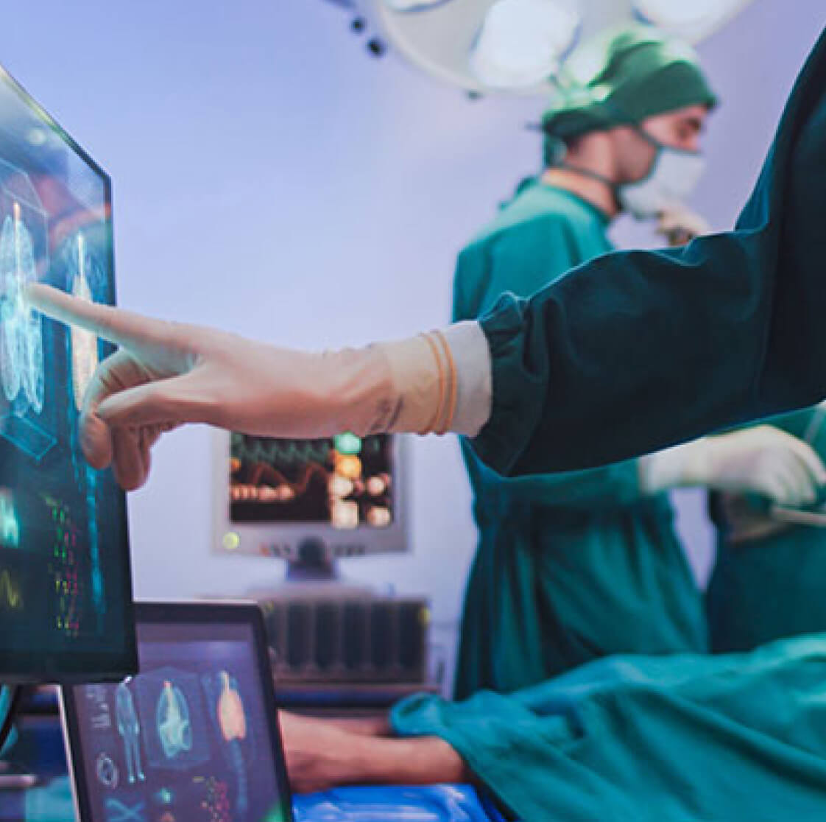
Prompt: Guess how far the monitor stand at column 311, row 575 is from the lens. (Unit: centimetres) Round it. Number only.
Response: 235

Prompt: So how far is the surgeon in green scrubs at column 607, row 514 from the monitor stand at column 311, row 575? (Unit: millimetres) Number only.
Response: 615

